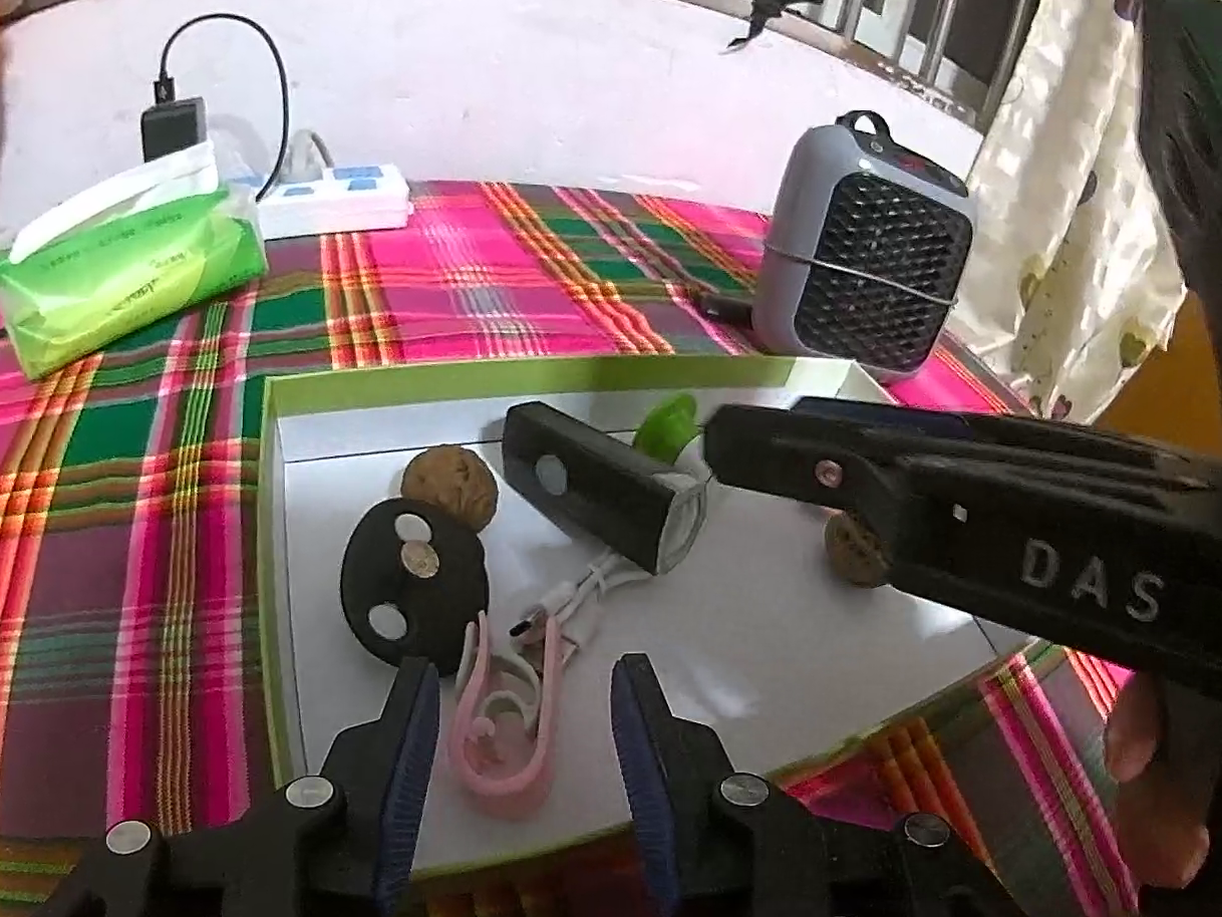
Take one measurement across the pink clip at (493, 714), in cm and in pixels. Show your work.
Actual size ≈ 2.1 cm
Opposite edges: (457, 712), (555, 720)
Size in the image = √((555 - 457)² + (720 - 712)²) = 98 px
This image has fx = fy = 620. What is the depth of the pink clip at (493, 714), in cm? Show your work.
Depth = focal length × actual size / size in the image = 620 × 2.1 / 98 = 13.3 cm
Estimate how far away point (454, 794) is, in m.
0.133
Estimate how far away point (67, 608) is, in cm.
14.6
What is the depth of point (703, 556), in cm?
19.5
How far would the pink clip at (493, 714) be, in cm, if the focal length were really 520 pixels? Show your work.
Depth = focal length × actual size / size in the image = 520 × 2.1 / 98 = 11.1 cm
